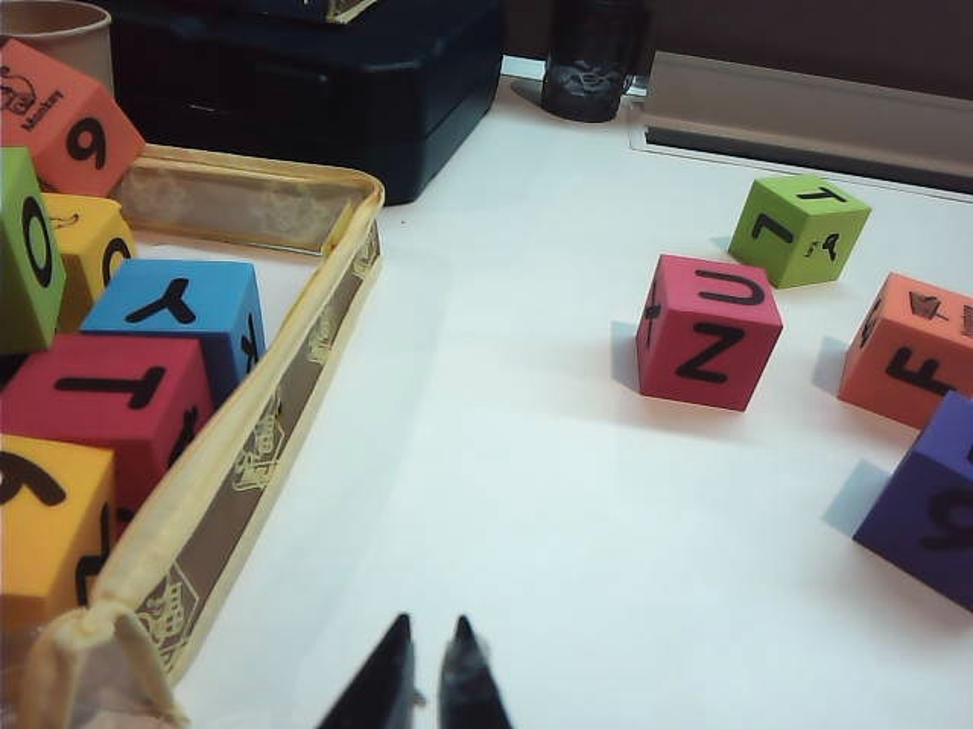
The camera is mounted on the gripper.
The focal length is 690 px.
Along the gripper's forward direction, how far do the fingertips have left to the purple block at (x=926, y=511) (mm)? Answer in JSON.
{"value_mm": 129}
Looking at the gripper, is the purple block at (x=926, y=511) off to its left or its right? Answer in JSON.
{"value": "right"}
